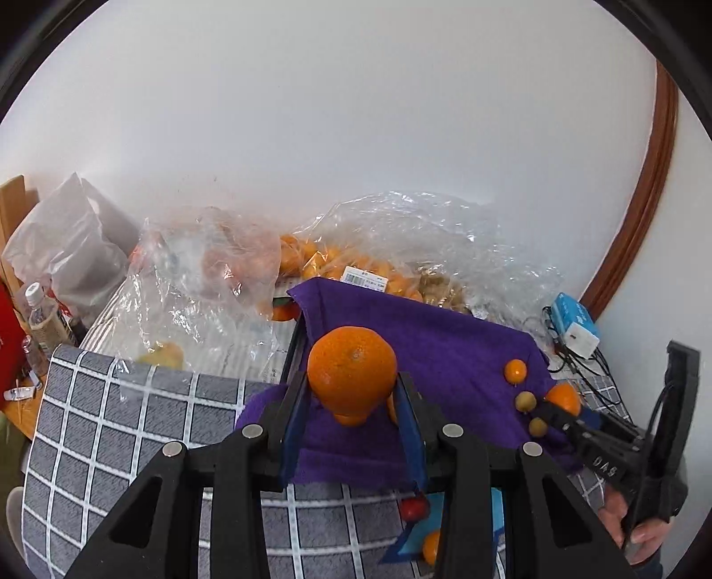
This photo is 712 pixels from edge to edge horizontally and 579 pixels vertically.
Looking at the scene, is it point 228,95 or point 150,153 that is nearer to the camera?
point 228,95

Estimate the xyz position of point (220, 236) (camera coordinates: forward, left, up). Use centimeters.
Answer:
(26.6, 14.2, 7.8)

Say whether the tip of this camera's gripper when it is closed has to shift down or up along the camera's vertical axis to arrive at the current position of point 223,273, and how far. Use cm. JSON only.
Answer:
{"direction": "up", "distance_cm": 7.1}

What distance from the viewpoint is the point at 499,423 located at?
0.250 m

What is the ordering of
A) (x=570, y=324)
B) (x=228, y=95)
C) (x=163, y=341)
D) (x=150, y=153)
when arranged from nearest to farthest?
(x=163, y=341) < (x=228, y=95) < (x=150, y=153) < (x=570, y=324)

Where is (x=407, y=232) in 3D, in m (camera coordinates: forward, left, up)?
(0.377, -0.080, 0.109)

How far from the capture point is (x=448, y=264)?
0.392 m

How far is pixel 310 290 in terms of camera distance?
0.291m

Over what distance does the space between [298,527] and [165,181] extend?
0.480 m

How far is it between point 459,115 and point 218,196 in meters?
0.384

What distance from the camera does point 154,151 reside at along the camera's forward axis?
296mm

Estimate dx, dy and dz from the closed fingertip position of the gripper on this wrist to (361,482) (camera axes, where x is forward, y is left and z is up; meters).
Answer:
(0.039, -0.007, -0.089)

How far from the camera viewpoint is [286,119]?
1.001ft

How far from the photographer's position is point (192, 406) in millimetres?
187

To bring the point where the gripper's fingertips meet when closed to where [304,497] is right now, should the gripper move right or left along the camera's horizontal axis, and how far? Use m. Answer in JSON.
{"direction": "left", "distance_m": 0.035}

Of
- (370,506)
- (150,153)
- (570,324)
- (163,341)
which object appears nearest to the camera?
(370,506)

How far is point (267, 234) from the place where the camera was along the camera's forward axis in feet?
1.067

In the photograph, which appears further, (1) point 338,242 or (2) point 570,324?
(2) point 570,324

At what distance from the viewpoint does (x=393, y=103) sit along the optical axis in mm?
299

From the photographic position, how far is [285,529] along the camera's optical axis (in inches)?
5.56

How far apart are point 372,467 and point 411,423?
0.347 feet

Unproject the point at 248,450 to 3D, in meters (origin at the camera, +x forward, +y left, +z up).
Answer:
(0.067, 0.029, -0.040)

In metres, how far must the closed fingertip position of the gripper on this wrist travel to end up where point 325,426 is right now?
0.102

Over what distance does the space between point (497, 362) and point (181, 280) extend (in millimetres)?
390

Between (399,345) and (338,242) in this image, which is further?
(338,242)

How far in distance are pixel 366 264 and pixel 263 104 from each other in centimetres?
27.4

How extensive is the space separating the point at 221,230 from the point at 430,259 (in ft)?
0.945
